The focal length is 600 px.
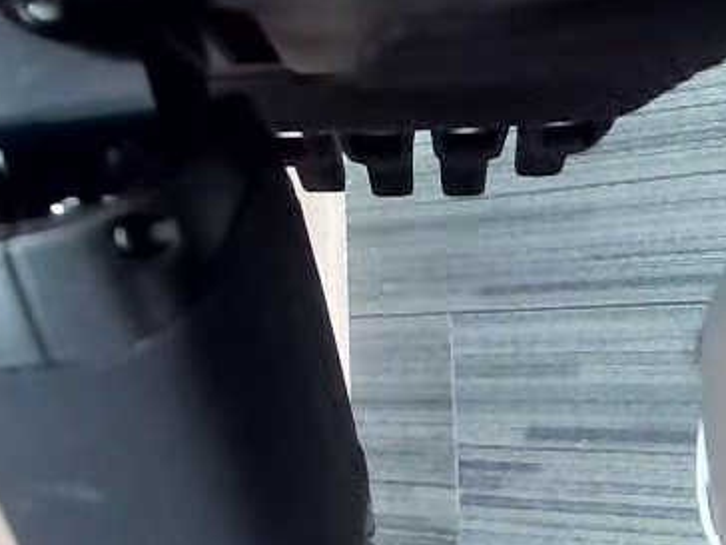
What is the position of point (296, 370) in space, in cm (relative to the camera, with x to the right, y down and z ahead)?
(-0.7, 1.1, 6.7)

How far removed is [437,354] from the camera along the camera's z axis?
1.963 feet

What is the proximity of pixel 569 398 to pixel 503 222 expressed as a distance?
7.01 inches

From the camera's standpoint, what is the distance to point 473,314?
0.59 m

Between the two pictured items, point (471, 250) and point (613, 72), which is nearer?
point (613, 72)

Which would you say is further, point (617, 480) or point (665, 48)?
point (617, 480)

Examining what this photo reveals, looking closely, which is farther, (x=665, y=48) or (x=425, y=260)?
(x=425, y=260)

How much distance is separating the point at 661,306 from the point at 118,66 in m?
0.56

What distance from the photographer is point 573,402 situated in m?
0.55

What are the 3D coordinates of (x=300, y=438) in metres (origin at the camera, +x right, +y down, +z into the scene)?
(-0.007, 0.019, 0.067)

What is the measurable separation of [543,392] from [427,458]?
13.4 centimetres

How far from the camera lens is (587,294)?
550 millimetres

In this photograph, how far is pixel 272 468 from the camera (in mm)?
64

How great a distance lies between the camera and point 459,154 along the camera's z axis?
0.361 feet

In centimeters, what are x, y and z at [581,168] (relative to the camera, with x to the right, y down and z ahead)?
(20.2, -9.6, 54.8)

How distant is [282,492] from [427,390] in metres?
0.55

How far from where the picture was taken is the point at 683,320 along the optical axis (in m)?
0.52

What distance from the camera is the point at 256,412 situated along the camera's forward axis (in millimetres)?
61

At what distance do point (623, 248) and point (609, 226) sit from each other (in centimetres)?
2.4

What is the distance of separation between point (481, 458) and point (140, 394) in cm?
57.1

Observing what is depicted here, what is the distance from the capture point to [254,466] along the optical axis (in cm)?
6.2
